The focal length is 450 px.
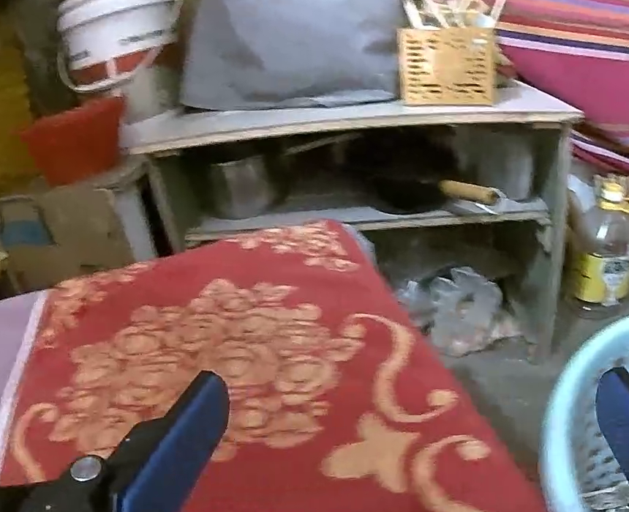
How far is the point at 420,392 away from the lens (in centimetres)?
25.8

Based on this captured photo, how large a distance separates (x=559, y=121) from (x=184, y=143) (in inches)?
24.32

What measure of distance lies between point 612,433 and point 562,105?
719 mm

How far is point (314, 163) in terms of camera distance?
40.40 inches

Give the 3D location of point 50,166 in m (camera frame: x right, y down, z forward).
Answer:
(-0.507, -0.159, 0.738)

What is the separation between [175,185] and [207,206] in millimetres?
105

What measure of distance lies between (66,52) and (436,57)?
0.831m

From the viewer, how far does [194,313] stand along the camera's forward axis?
379mm

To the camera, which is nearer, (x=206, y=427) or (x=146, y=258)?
(x=206, y=427)

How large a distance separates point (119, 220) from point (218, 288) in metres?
0.362

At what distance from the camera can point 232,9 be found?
733 mm

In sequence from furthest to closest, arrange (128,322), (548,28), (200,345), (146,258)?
(548,28), (146,258), (128,322), (200,345)

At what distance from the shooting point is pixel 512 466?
0.197 metres

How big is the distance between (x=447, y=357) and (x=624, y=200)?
1.795ft

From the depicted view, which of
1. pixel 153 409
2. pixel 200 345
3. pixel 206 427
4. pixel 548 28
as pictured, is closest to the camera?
pixel 206 427

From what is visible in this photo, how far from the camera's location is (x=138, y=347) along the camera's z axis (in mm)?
349

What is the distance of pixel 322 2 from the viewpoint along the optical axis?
0.684 m

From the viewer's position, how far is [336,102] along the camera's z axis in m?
0.761

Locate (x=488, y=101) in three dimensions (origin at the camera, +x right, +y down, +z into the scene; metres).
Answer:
(0.272, -0.250, 0.656)

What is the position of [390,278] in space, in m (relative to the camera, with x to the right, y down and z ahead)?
(0.164, 0.049, 0.963)

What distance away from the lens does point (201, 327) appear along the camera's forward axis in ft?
1.181

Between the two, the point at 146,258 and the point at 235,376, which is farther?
the point at 146,258

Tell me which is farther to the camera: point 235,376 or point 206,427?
point 235,376
